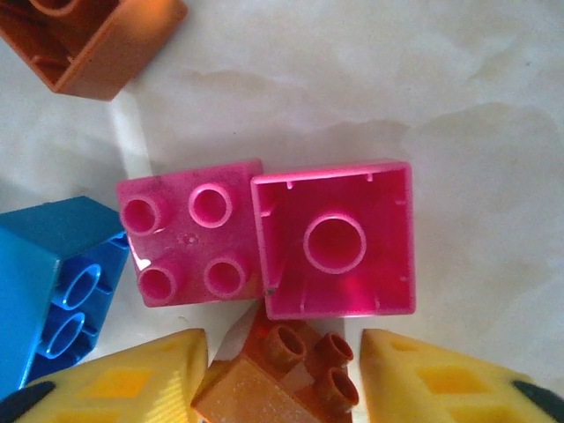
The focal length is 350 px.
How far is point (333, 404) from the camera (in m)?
0.07
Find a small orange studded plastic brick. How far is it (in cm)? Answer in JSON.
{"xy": [286, 376], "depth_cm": 7.3}
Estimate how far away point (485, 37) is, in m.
0.08
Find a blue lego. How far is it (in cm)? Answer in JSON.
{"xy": [63, 248], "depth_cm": 7.4}
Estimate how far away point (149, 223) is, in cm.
7.8
